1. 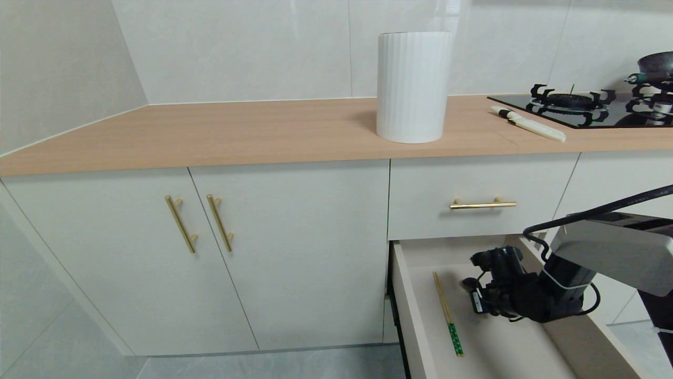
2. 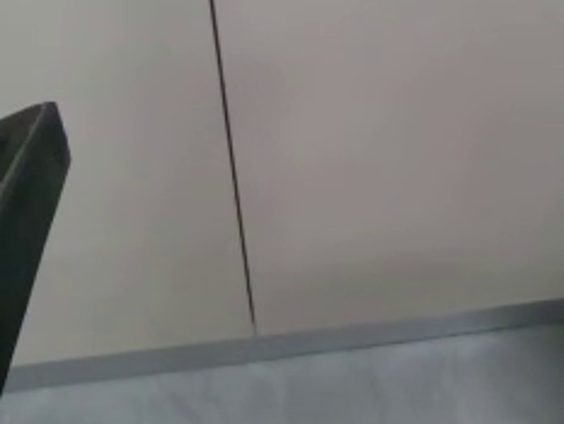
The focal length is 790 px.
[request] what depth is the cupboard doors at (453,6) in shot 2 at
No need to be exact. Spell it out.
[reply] twenty inches
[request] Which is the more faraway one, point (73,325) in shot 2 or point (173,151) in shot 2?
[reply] point (73,325) in shot 2
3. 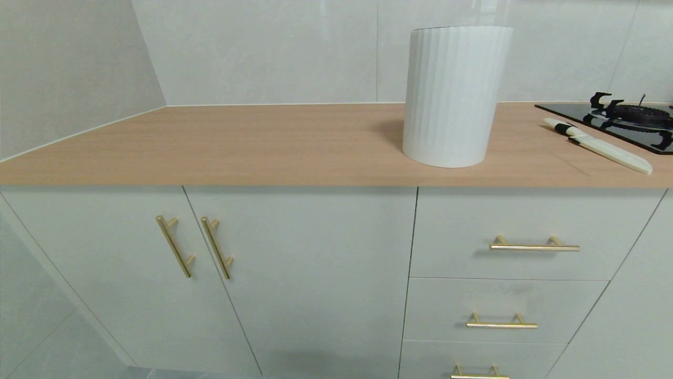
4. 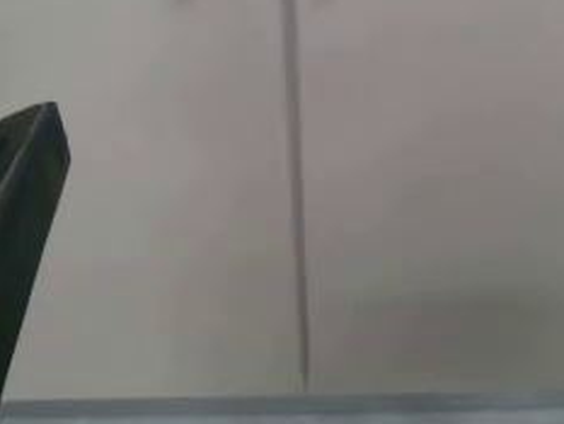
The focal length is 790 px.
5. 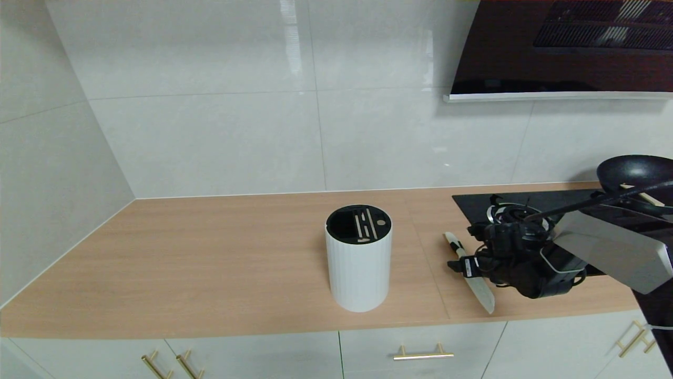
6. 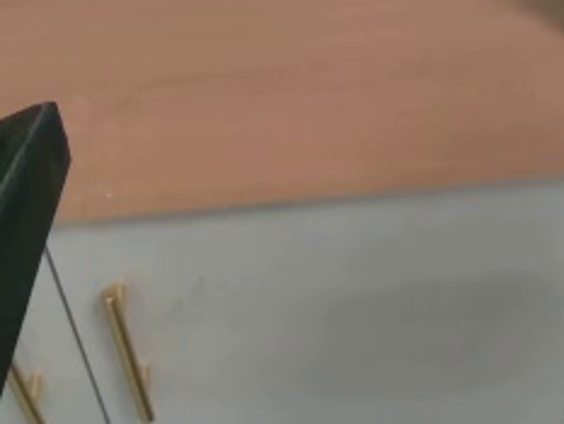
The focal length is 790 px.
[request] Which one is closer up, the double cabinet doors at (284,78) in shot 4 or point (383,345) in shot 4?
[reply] the double cabinet doors at (284,78) in shot 4
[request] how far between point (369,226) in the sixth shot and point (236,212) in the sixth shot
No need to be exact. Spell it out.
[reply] three inches
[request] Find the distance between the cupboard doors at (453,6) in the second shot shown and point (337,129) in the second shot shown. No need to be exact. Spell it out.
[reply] five inches
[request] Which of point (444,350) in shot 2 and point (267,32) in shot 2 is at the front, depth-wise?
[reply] point (267,32) in shot 2
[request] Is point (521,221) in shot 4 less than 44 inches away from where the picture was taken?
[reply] yep
